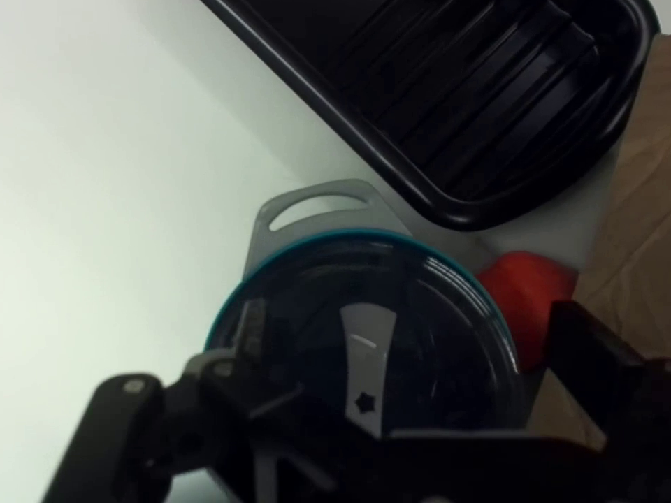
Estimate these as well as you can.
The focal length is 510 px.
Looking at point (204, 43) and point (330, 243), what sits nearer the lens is point (330, 243).
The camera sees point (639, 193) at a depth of 18.7 centimetres.
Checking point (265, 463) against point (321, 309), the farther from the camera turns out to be point (321, 309).
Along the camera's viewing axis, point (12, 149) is 26.3 centimetres out.
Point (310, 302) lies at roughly 17.4 centimetres from the camera.
